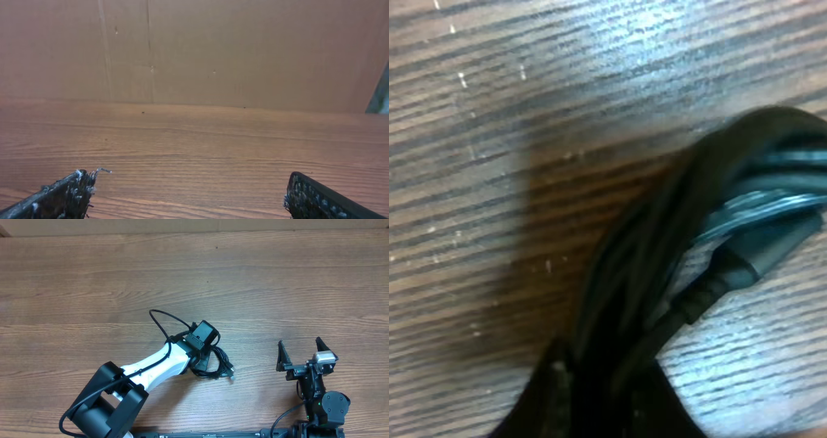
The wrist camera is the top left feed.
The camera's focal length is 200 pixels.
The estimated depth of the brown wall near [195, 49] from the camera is 578 millimeters.
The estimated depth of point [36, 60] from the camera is 637 millimeters.
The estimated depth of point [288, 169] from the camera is 371 millimeters.
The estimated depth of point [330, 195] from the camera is 69 millimeters.
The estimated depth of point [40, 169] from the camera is 366 millimeters.
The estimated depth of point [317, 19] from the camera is 515 millimeters.
